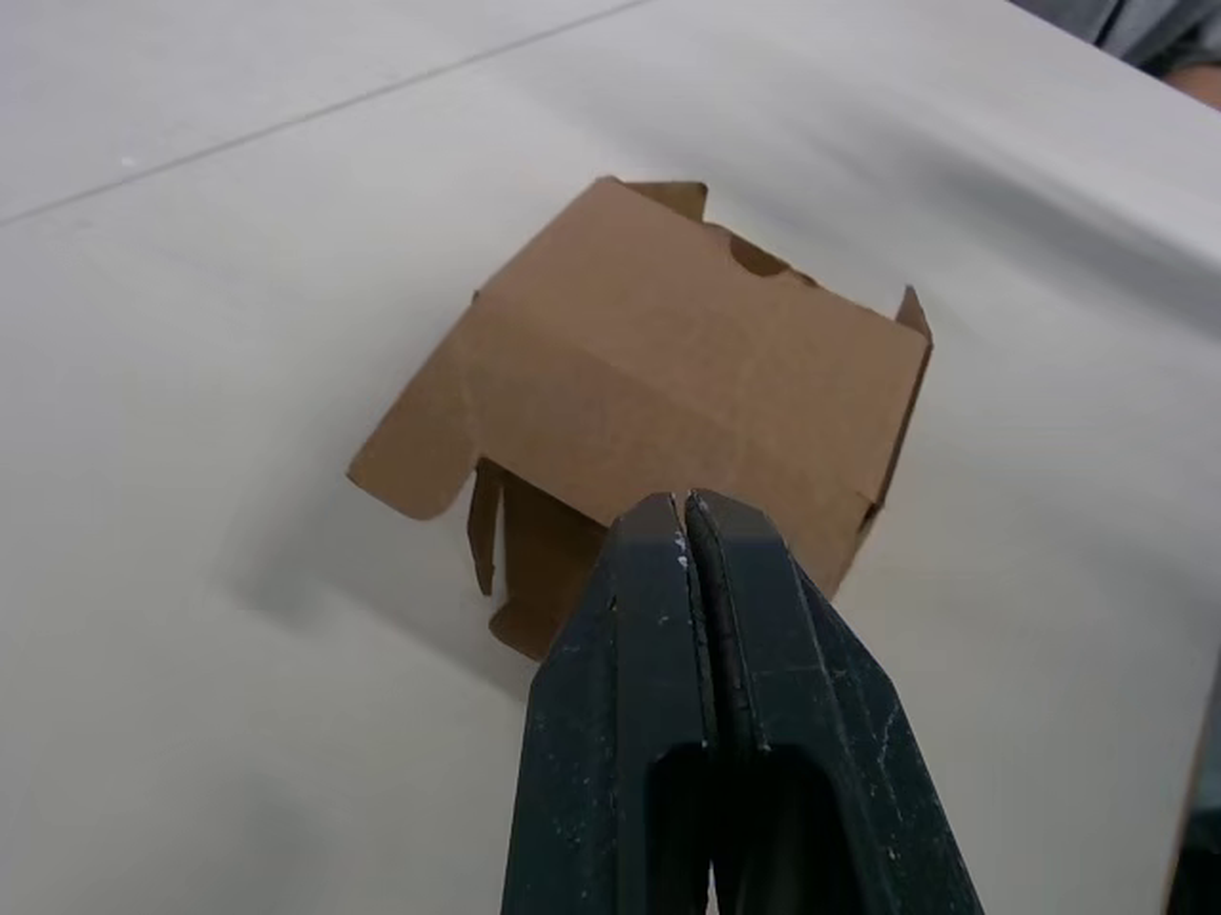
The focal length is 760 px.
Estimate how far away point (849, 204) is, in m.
0.373
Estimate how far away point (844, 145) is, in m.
0.410
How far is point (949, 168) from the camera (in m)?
0.416
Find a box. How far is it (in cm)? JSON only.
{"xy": [641, 353], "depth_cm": 16.4}
